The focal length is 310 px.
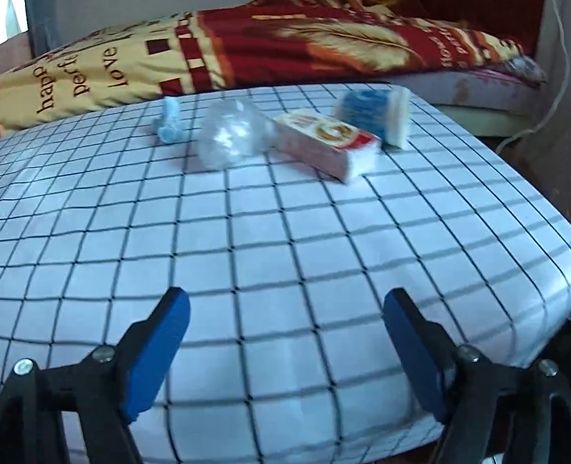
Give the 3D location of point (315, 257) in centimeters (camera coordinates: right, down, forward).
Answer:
(2.2, 1.9, 22.5)

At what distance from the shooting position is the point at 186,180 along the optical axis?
0.30m

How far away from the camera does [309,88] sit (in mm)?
505

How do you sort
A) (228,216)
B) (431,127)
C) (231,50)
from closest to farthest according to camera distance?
(228,216) → (431,127) → (231,50)

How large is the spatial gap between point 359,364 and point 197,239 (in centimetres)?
15.3

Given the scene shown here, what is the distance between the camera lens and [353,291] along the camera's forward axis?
20.2 cm

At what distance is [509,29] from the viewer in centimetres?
71.4

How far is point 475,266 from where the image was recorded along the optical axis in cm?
21.0

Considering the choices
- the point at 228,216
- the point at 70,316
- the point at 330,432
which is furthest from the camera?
the point at 228,216

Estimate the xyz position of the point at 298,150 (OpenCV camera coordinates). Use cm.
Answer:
(1.4, -8.6, 31.6)

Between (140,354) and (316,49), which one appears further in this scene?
(316,49)

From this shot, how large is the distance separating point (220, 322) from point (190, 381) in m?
0.04

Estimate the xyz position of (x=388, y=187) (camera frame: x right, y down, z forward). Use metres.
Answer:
(0.100, -0.043, 0.286)

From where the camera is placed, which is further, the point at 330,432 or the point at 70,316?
the point at 70,316

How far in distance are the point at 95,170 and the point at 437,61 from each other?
74.2cm

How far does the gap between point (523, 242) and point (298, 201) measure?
220 mm

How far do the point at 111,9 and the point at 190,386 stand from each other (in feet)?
7.17

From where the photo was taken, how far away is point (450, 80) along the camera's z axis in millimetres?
638

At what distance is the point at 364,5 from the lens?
3.552ft

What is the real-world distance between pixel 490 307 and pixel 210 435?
0.20 meters

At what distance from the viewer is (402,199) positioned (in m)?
0.27

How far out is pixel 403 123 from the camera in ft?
0.99
